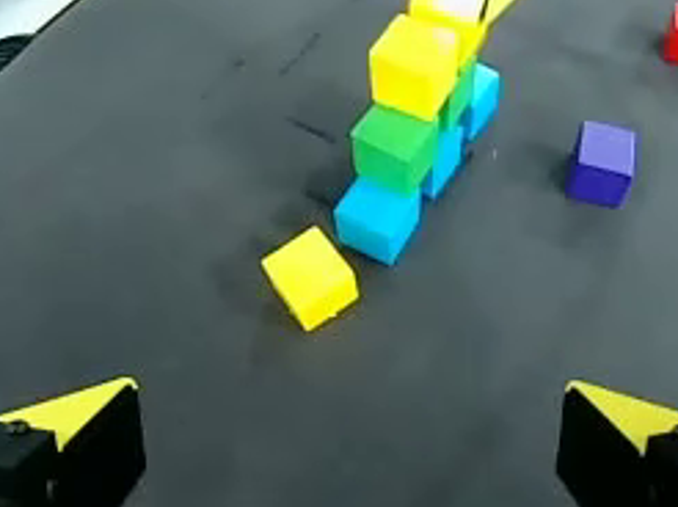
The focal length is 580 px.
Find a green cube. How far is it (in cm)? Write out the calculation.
Pixel: (392, 144)
Edges: (351, 135), (429, 163)
Size in pixels = sqrt((429 - 351)^2 + (163 - 135)^2) = 83 px
Physical size: about 3.6 cm
Depth = focal length * physical size / size in pixels = 580 * 3.6 / 83 = 25.2 cm
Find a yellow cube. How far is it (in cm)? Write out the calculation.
Pixel: (312, 276)
Edges: (289, 244), (335, 312)
Size in pixels = sqrt((335 - 289)^2 + (312 - 244)^2) = 82 px
Physical size: about 3.7 cm
Depth = focal length * physical size / size in pixels = 580 * 3.7 / 82 = 26.2 cm
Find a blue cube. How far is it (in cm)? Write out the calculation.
Pixel: (373, 219)
Edges: (341, 201), (412, 232)
Size in pixels = sqrt((412 - 341)^2 + (232 - 201)^2) = 77 px
Physical size: about 3.6 cm
Depth = focal length * physical size / size in pixels = 580 * 3.6 / 77 = 27.1 cm
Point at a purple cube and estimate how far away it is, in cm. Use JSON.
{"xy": [602, 172], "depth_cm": 27.2}
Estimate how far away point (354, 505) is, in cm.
21.6
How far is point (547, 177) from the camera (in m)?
0.304
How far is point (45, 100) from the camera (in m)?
0.376
